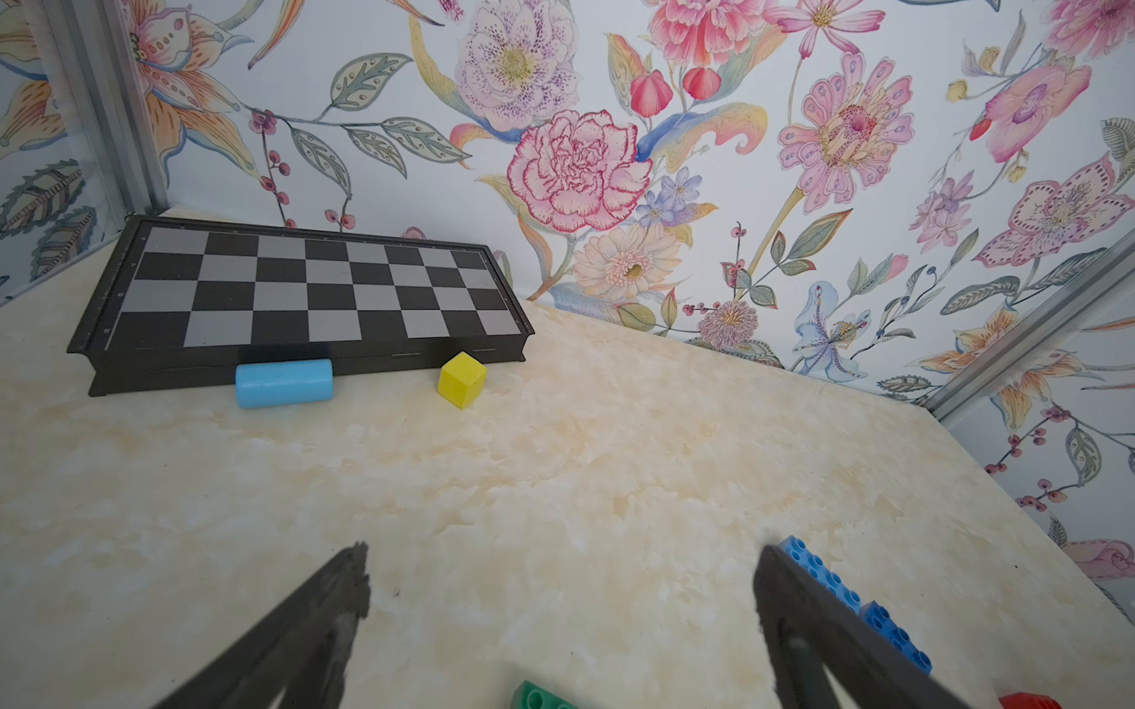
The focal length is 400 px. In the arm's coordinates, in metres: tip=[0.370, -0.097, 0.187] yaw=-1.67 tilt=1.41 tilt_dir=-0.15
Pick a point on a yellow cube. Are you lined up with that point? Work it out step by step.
Yellow cube: pixel (463, 379)
Going straight down, the gripper lands: below the image
Offset right in the image ≈ -0.039 m
Offset up in the image ≈ 0.205 m
Image right, in the arm's axes = (cos(yaw), sin(yaw)) = (cos(-1.67), sin(-1.67)) = (-0.099, -0.995)
Image up, in the arm's axes = (-sin(yaw), cos(yaw)) = (0.995, -0.099)
Move = offset right × image right + offset up × image up = -0.039 × (-0.099, -0.995) + 0.205 × (0.995, -0.099) = (0.208, 0.019) m
Target = tip + move = (0.370, -0.097) + (0.208, 0.019) = (0.578, -0.078) m
Length of the move = √(0.208² + 0.019²) = 0.209 m
Lined up (within 0.02 m)? 0.209 ≥ 0.02, so no
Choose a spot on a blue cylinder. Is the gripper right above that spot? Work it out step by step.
Blue cylinder: pixel (284, 383)
Going straight down, the gripper lands: below the image
Offset right in the image ≈ -0.156 m
Offset up in the image ≈ 0.163 m
Image right, in the arm's axes = (cos(yaw), sin(yaw)) = (cos(-1.67), sin(-1.67)) = (-0.099, -0.995)
Image up, in the arm's axes = (-sin(yaw), cos(yaw)) = (0.995, -0.099)
Move = offset right × image right + offset up × image up = -0.156 × (-0.099, -0.995) + 0.163 × (0.995, -0.099) = (0.178, 0.139) m
Target = tip + move = (0.370, -0.097) + (0.178, 0.139) = (0.548, 0.042) m
Length of the move = √(0.178² + 0.139²) = 0.226 m
Lined up (within 0.02 m)? 0.226 ≥ 0.02, so no
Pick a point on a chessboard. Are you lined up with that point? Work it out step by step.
Chessboard: pixel (307, 289)
Going straight down, the gripper lands: below the image
Offset right in the image ≈ -0.182 m
Offset up in the image ≈ 0.249 m
Image right, in the arm's axes = (cos(yaw), sin(yaw)) = (cos(-1.67), sin(-1.67)) = (-0.099, -0.995)
Image up, in the arm's axes = (-sin(yaw), cos(yaw)) = (0.995, -0.099)
Move = offset right × image right + offset up × image up = -0.182 × (-0.099, -0.995) + 0.249 × (0.995, -0.099) = (0.266, 0.156) m
Target = tip + move = (0.370, -0.097) + (0.266, 0.156) = (0.636, 0.059) m
Length of the move = √(0.266² + 0.156²) = 0.308 m
Lined up (within 0.02 m)? 0.308 ≥ 0.02, so no
